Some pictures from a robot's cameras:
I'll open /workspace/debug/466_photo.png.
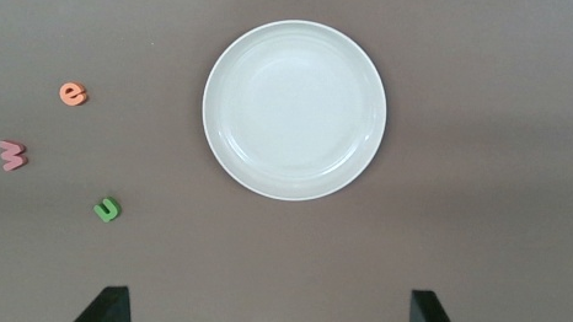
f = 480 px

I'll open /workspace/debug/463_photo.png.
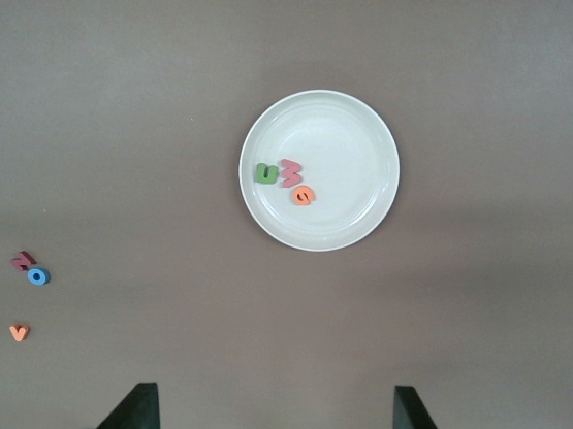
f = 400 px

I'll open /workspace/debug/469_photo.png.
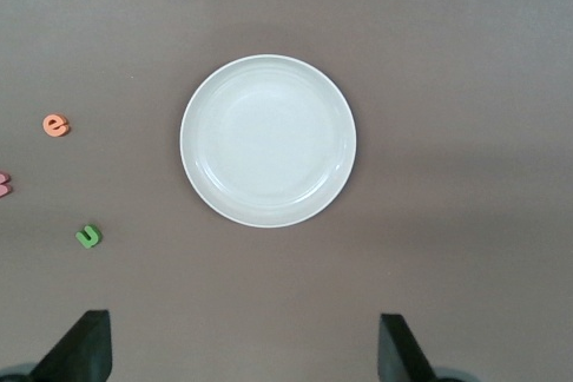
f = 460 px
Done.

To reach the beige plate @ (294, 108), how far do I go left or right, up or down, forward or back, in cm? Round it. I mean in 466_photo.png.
Right: 0 centimetres / up: 4 centimetres / forward: 38 centimetres.

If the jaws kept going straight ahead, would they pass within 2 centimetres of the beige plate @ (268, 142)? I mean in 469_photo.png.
No.

